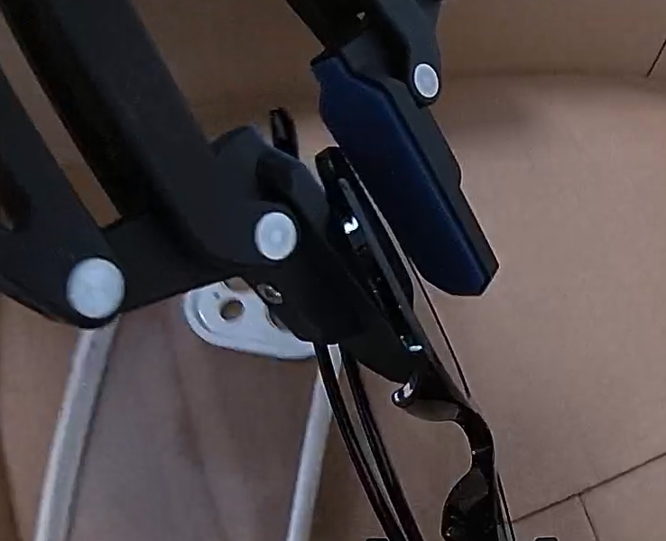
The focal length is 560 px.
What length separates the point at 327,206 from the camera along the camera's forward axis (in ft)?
0.312

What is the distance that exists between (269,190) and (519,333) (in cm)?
10.9

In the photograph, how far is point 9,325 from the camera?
0.169 metres

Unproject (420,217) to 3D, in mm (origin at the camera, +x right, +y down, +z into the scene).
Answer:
(16, -10, 104)

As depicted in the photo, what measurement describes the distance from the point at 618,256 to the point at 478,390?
0.253ft

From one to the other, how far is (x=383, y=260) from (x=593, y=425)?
99 mm

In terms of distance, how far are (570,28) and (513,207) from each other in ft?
0.304

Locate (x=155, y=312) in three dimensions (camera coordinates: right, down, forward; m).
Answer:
(-0.055, 0.010, 0.165)

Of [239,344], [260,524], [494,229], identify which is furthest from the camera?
[494,229]

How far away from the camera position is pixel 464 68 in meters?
0.218

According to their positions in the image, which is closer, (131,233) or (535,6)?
(131,233)

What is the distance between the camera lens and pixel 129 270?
0.237ft

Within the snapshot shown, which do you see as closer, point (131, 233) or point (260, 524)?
point (131, 233)

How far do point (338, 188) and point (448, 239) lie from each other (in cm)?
2.4

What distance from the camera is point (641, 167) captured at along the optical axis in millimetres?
204

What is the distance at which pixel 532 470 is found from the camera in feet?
0.473

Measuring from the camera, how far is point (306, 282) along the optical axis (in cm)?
9.2

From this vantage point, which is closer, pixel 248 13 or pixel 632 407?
pixel 632 407

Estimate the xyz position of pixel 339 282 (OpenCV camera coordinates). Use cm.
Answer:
(0.1, 0.2, 9.4)

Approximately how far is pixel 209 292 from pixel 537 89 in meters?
0.159

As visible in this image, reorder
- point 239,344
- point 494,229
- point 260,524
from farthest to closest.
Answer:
point 494,229, point 239,344, point 260,524

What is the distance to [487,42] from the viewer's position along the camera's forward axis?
20.9 centimetres

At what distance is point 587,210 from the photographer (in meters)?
0.191
